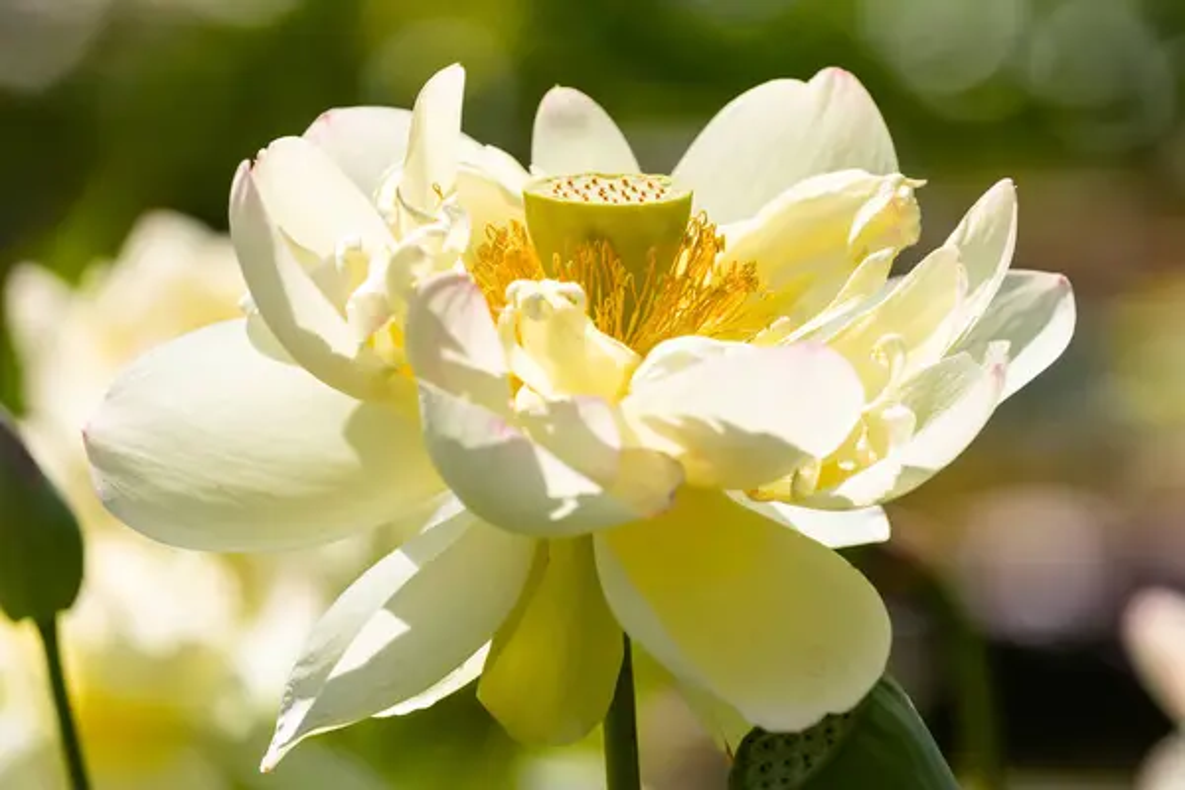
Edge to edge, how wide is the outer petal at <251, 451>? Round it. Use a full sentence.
The span of the outer petal at <251, 451> from edge to edge is 4 cm.
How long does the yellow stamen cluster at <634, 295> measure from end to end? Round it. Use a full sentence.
The span of the yellow stamen cluster at <634, 295> along its longest direction is 6 cm.
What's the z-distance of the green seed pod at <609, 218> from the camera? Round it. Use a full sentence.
By my estimate, the green seed pod at <609, 218> is 61 cm from the camera.
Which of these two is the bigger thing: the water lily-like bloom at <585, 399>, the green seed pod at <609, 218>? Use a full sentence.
Of the water lily-like bloom at <585, 399> and the green seed pod at <609, 218>, the one you would call bigger is the water lily-like bloom.
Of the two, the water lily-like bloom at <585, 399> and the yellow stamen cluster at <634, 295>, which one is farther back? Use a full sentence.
From the camera's viewpoint, the farther of the water lily-like bloom at <585, 399> and the yellow stamen cluster at <634, 295> is the yellow stamen cluster.
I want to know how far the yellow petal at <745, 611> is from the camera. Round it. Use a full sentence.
The depth at the yellow petal at <745, 611> is 55 cm.
